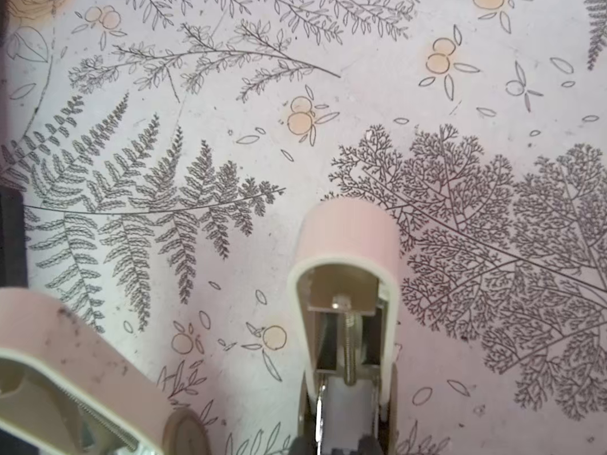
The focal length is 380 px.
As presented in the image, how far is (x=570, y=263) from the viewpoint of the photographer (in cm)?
12.6

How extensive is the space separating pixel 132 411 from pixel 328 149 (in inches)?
4.13

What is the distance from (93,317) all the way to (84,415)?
0.05 m

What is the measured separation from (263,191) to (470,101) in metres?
0.09

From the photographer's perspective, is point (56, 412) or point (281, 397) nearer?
point (56, 412)

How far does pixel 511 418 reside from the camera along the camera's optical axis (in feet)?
0.38

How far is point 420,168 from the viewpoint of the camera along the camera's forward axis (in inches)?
5.70

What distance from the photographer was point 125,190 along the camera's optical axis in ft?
0.54

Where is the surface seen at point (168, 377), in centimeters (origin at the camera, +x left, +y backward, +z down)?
(4.7, -14.0, 5.0)

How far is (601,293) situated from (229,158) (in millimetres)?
144

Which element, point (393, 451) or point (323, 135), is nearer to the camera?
point (393, 451)

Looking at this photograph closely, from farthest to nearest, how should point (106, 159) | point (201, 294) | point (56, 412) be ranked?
point (106, 159) > point (201, 294) > point (56, 412)

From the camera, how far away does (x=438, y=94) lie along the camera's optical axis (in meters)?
0.15

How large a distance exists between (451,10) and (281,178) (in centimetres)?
9.9

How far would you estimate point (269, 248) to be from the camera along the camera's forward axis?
146mm

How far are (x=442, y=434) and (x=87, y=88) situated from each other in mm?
195

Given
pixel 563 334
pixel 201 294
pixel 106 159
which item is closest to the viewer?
pixel 563 334

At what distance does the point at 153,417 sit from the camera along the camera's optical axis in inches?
4.33

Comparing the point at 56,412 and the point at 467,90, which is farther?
the point at 467,90

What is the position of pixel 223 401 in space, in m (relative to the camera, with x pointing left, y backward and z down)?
(0.027, -0.134, 0.057)

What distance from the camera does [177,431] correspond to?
0.379 feet

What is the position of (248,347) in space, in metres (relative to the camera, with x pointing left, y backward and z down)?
(0.019, -0.138, 0.040)

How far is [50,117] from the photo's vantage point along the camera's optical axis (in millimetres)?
180
